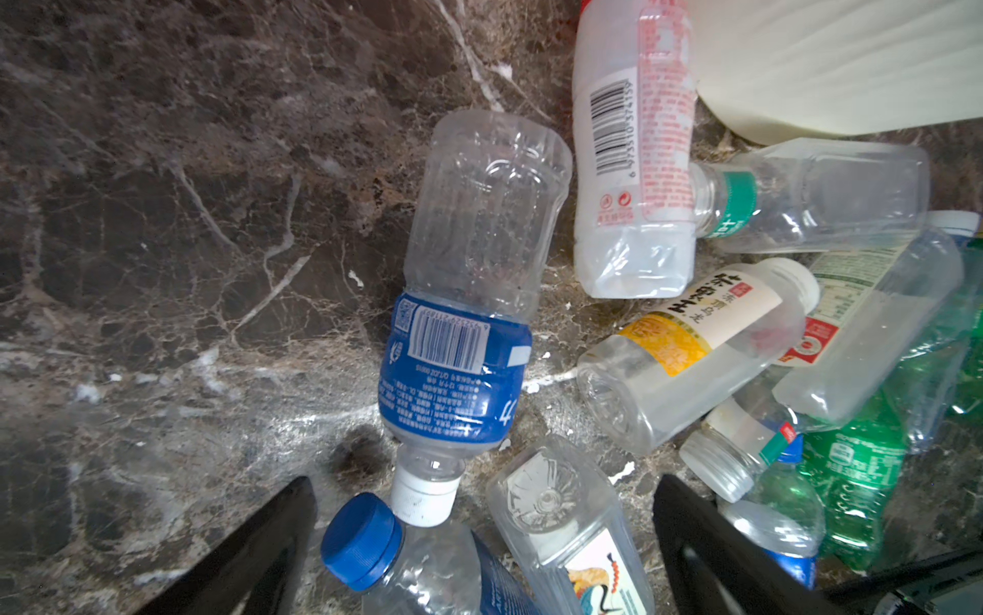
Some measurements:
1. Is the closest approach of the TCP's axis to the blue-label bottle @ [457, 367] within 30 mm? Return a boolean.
True
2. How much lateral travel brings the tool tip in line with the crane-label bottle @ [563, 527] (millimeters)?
Right 38 mm.
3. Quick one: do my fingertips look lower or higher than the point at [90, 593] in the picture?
Higher.
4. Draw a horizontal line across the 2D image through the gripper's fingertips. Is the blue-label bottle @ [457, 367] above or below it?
Above.
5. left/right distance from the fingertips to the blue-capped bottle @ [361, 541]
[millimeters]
Left 51 mm.
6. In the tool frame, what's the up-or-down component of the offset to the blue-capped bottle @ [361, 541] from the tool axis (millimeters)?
Down 62 mm.
